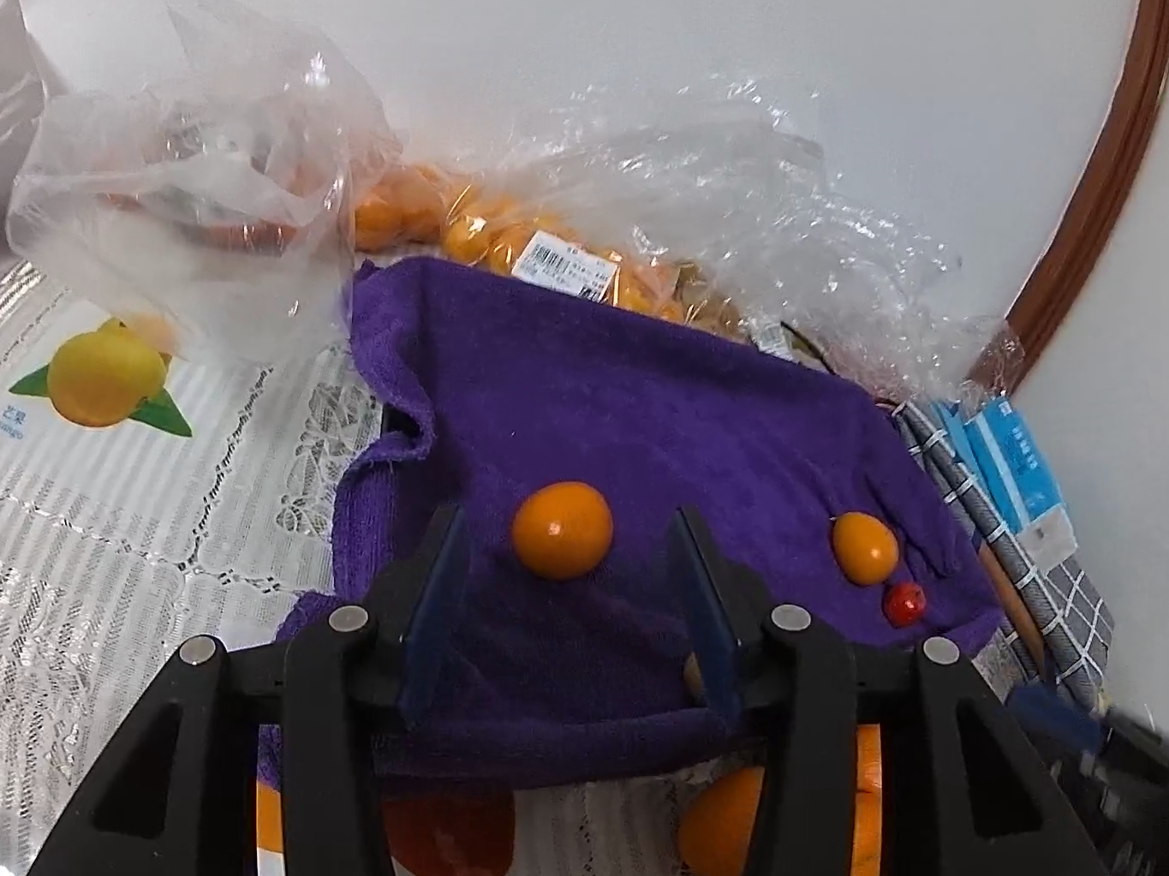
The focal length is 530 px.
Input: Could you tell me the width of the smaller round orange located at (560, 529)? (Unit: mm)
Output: 33 mm
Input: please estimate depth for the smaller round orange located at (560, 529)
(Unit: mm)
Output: 159 mm
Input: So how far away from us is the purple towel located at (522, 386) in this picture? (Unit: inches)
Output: 9.7 in
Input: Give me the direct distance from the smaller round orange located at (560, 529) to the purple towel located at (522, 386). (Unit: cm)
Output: 9.9 cm
